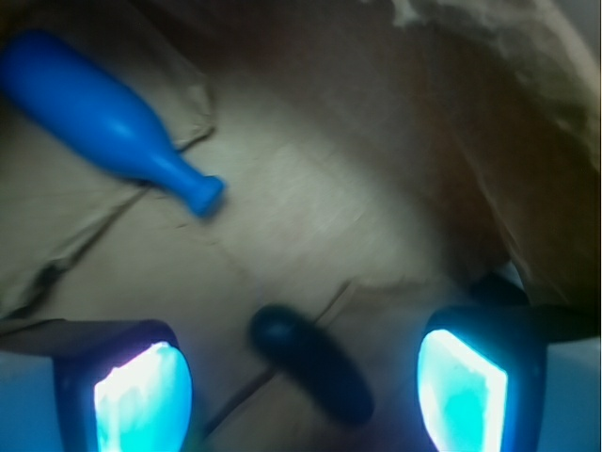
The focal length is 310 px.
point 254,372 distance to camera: 5.6 in.
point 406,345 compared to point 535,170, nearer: Point 535,170.
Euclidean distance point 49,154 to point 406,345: 7.3 in.
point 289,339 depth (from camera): 4.4 in.
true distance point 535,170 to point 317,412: 5.2 in.
